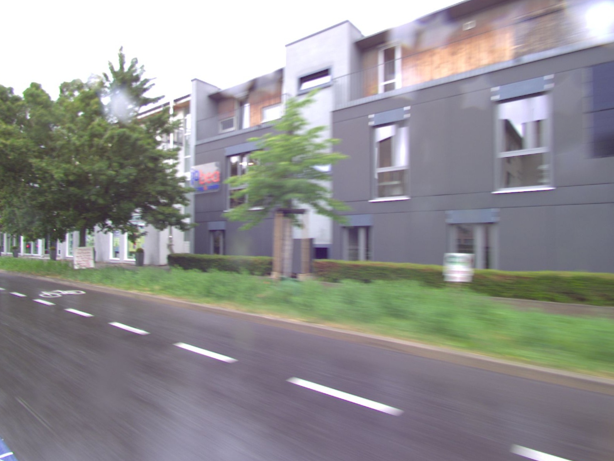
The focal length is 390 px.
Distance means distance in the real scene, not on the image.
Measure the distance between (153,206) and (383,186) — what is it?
29.3 ft

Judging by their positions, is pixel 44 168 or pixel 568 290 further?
pixel 44 168

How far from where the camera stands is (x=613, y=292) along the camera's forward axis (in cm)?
905

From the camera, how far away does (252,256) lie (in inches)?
672

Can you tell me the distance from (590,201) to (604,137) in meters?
1.55

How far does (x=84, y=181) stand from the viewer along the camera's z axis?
476 inches

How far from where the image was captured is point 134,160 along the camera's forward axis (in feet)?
42.5

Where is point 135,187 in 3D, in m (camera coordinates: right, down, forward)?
(-6.44, -1.55, 14.03)

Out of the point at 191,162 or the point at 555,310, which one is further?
the point at 191,162

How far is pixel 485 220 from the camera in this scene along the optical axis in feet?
38.5

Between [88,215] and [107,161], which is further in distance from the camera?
[88,215]

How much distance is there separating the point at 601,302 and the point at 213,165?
15.5 m

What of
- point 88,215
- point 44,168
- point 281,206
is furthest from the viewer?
point 88,215

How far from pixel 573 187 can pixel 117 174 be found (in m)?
13.0

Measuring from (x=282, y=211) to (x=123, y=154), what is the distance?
718 cm

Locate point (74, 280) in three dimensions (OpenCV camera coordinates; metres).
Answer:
(-7.59, 1.58, 12.04)

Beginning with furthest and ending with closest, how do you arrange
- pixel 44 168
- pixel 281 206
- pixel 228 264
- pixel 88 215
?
pixel 228 264 → pixel 88 215 → pixel 44 168 → pixel 281 206

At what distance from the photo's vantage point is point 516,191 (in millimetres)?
11261

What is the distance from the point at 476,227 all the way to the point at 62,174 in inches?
489

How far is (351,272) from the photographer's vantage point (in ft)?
41.9

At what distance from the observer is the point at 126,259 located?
2336 centimetres

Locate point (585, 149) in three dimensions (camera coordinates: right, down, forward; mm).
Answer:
(7106, -2018, 10415)

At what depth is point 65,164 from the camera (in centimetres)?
1302
